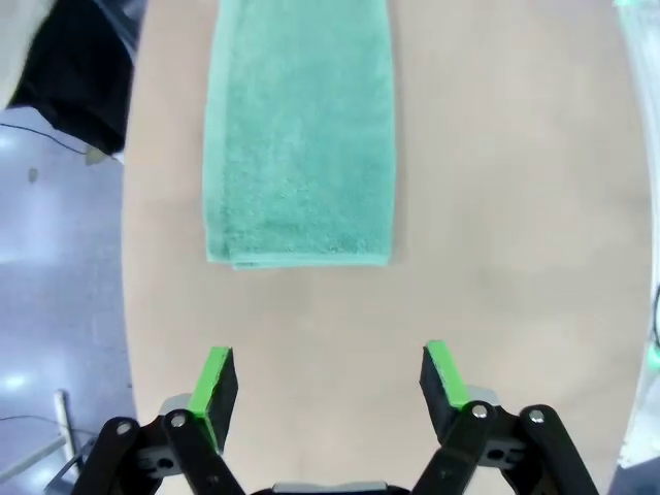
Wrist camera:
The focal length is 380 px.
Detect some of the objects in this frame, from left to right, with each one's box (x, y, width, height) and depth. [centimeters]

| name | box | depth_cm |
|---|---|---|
| white metal stand | [0, 390, 78, 95] | 138.8 |
| green towel | [203, 0, 193, 267] | 34.2 |

